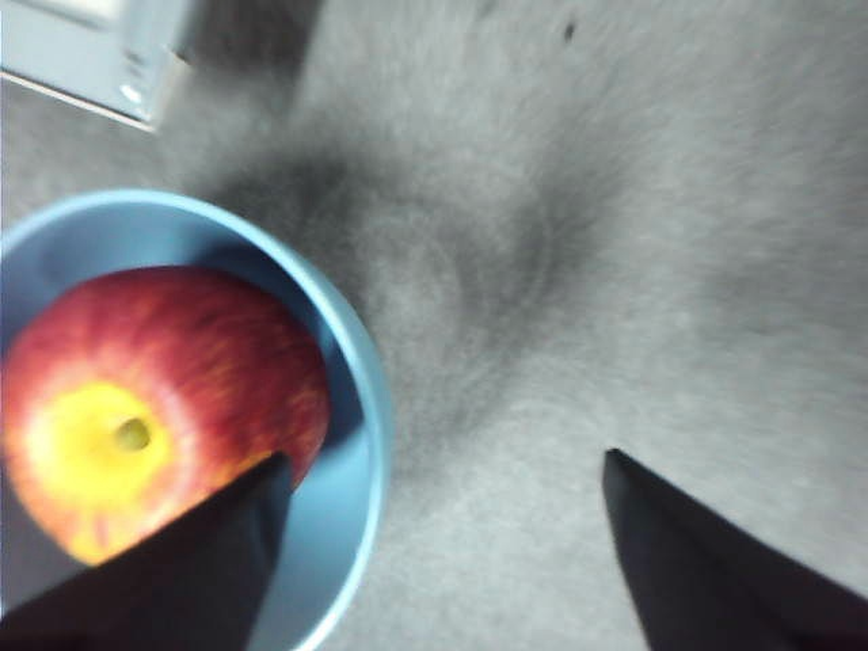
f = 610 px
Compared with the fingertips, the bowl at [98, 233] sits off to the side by 8.8 centimetres to the left.
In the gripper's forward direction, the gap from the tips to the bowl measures 4.8 centimetres.
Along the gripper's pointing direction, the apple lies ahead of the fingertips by 0.9 centimetres.
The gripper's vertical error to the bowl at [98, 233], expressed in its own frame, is 3.7 centimetres up.
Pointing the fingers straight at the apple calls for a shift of 6.0 centimetres to the left and 1.6 centimetres up.
